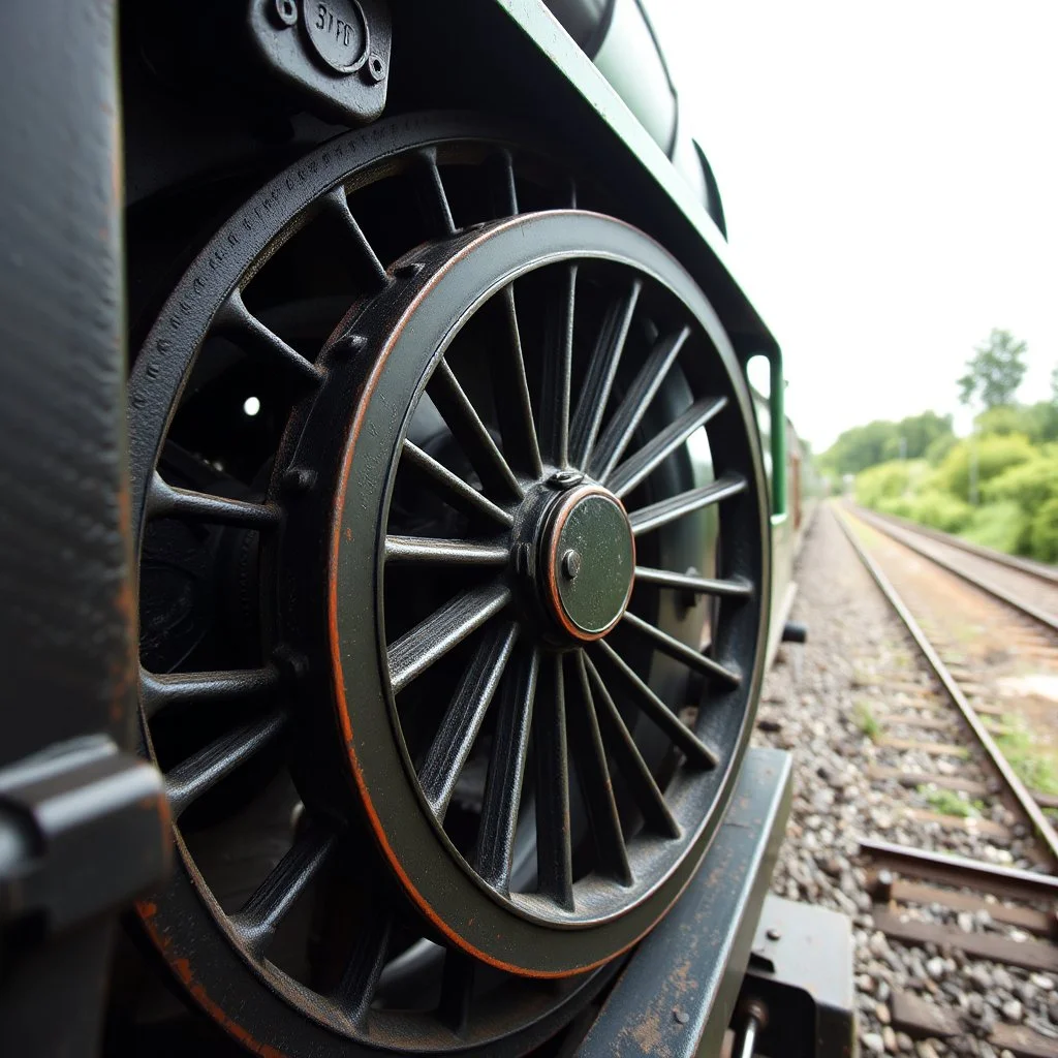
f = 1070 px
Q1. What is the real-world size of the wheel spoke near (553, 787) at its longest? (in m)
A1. 0.38 m

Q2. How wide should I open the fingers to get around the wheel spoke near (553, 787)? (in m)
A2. 0.04 m

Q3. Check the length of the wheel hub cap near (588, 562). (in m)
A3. 0.23 m

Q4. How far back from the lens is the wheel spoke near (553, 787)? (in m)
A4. 1.61 m

